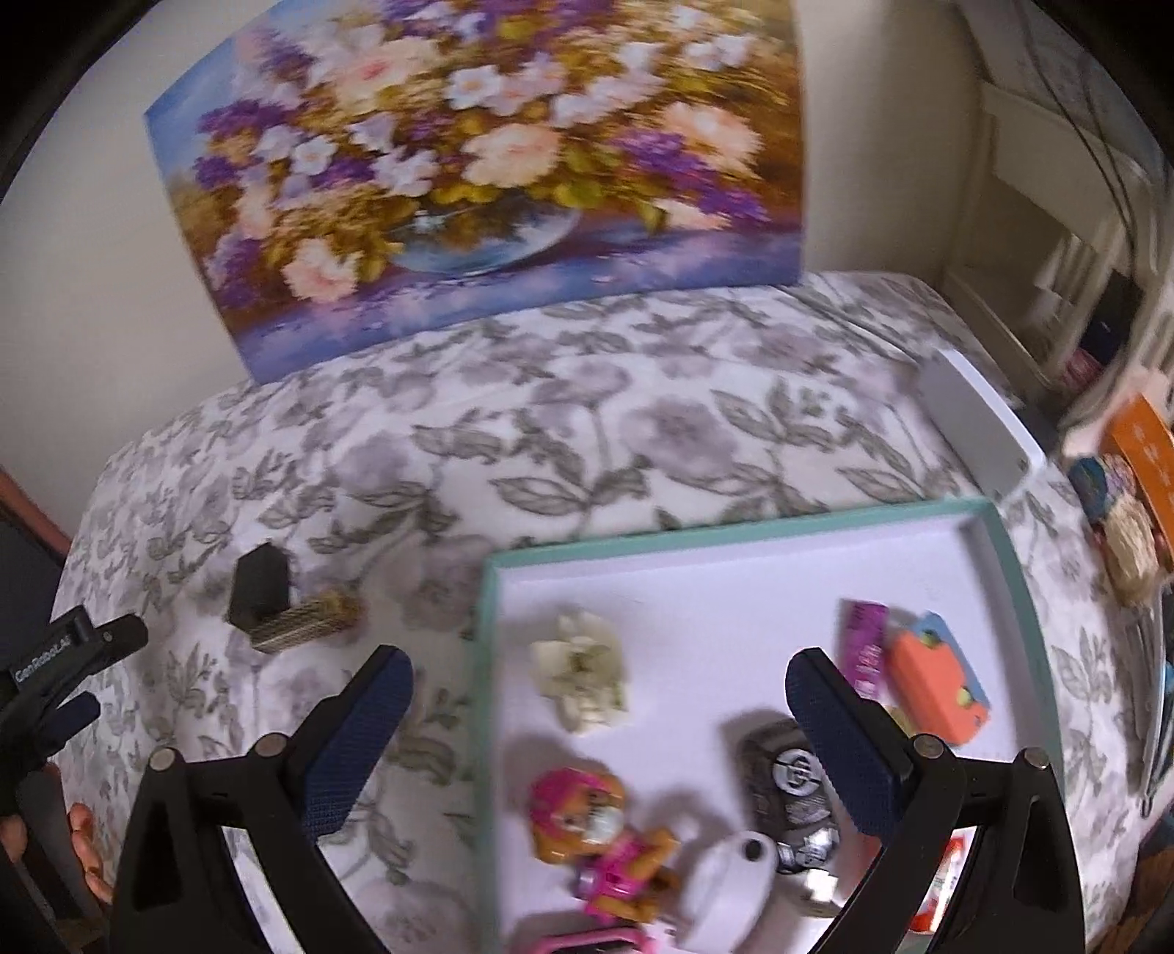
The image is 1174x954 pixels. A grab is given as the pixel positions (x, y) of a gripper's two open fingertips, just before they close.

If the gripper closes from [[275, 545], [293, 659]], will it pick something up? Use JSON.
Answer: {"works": true}

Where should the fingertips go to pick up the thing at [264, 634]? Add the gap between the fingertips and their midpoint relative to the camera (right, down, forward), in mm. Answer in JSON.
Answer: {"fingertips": [[227, 631], [313, 589]], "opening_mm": 89, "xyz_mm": [-213, 62, 231]}

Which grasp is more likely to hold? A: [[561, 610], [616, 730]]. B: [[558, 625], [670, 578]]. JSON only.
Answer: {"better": "A", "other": "slips"}

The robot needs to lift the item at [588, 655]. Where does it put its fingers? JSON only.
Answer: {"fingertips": [[528, 696], [646, 649]]}

